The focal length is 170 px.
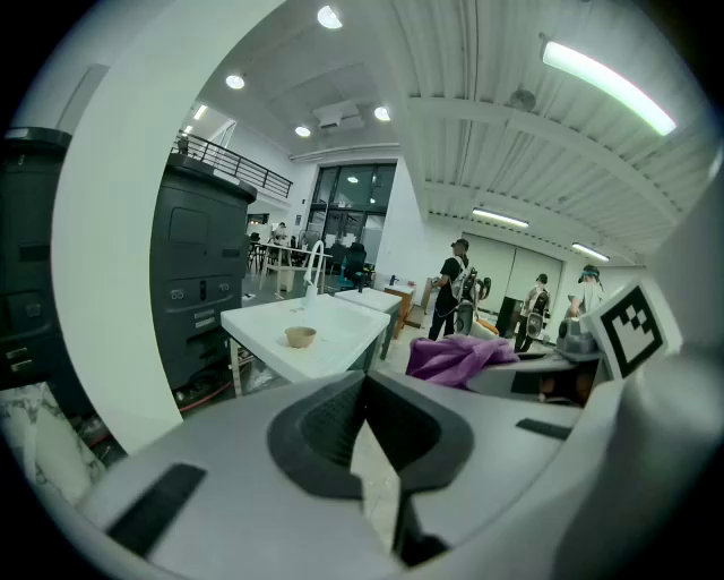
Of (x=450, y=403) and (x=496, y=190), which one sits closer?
(x=450, y=403)

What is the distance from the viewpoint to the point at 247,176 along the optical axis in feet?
12.75

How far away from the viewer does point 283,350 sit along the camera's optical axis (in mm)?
441

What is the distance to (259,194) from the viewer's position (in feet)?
14.78

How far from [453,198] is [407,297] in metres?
2.48

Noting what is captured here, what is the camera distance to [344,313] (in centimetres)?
87.9

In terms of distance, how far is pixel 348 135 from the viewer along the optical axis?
13.121 ft

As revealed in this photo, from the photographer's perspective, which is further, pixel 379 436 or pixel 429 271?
pixel 429 271

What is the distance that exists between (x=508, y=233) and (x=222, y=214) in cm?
554.4

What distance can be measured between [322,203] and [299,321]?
5.72 m

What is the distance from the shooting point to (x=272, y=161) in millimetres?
4417

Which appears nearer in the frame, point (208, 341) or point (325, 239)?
point (208, 341)

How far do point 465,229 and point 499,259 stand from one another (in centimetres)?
129.6

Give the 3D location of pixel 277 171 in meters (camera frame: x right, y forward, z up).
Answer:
(-2.913, 4.812, 4.022)

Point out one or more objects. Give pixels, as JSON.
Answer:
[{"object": "dark cabinet", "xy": [199, 283]}]

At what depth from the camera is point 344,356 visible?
1.687 ft

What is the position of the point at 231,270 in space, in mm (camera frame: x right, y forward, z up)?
(-580, 642, 83)

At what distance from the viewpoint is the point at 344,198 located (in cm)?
518.8
